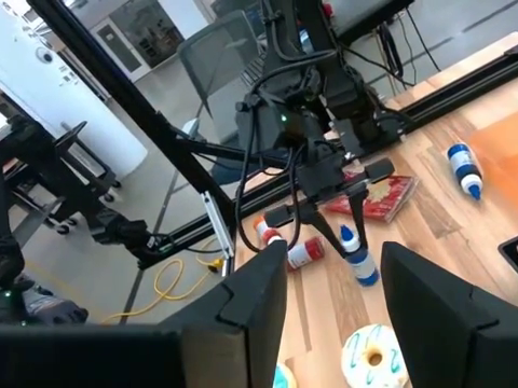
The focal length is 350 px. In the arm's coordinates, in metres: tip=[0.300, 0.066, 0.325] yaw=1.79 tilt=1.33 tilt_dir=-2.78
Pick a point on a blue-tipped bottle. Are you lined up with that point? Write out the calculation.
Blue-tipped bottle: at (360, 259)
Spot straight below the gripper: below the image
Error right in the image ≈ -0.072 m
Error up in the image ≈ 0.256 m
Image right, in the arm's axes = (cos(yaw), sin(yaw)) = (cos(1.79), sin(1.79)) = (-0.217, 0.976)
Image up, in the arm's axes = (-sin(yaw), cos(yaw)) = (-0.976, -0.217)
Move = error right × image right + error up × image up = -0.072 × (-0.217, 0.976) + 0.256 × (-0.976, -0.217) = (-0.234, -0.126) m
New position = tip + move = (0.300, 0.066) + (-0.234, -0.126) = (0.066, -0.060) m
Length of the move = √((-0.234)² + (-0.126)²) = 0.266 m
Lined up (within 0.02 m)? 0.266 ≥ 0.02, so no
